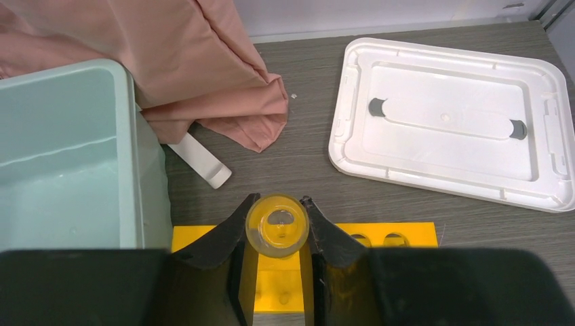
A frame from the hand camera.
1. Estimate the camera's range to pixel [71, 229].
~35.2 cm
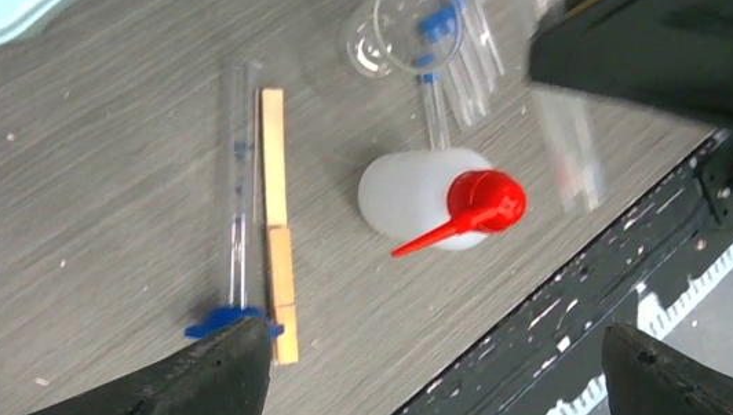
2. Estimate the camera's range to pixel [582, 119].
~48.2 cm
